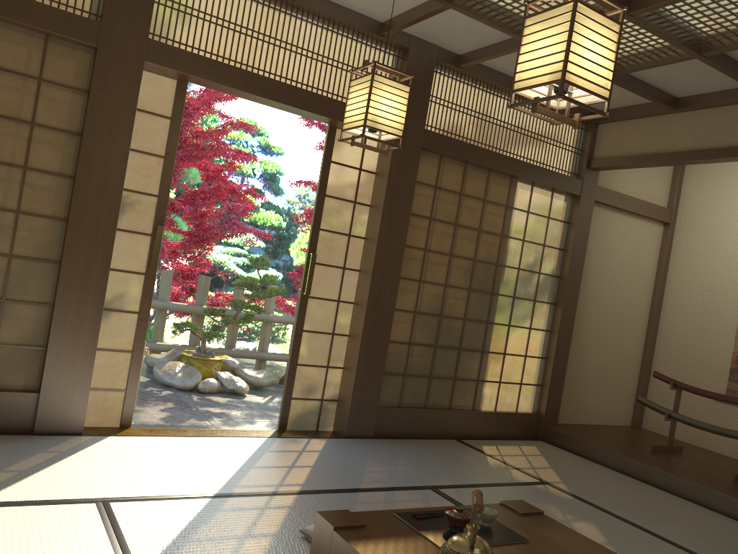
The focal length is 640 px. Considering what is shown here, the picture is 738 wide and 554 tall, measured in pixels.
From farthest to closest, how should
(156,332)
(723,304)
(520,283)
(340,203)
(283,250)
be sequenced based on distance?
(283,250) → (156,332) → (723,304) → (520,283) → (340,203)

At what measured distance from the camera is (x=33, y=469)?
3.09 m

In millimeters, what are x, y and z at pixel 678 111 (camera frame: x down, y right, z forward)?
(-1317, 2464, 5088)

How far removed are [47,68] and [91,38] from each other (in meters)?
0.30

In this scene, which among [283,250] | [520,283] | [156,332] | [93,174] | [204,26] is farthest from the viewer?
[283,250]

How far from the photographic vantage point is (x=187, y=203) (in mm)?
7535

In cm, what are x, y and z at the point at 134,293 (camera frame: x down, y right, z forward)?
(10, -148, 403)

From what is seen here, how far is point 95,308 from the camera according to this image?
12.2ft

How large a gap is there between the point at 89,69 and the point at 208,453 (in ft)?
7.68

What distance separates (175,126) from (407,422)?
9.09 ft

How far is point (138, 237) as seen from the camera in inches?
158

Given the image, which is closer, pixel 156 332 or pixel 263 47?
pixel 263 47

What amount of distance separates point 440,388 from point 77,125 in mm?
3273

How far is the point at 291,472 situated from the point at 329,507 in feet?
1.70

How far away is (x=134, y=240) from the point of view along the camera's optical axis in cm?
401

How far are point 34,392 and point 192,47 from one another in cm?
227

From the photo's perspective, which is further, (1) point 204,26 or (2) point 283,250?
(2) point 283,250

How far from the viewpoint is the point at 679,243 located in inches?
253

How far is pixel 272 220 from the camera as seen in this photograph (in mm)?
10903

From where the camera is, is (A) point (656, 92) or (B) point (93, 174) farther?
(A) point (656, 92)

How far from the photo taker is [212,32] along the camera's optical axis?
404cm

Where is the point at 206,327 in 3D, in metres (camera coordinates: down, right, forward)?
(0.83, -2.70, 10.60)

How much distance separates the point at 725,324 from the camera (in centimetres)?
593
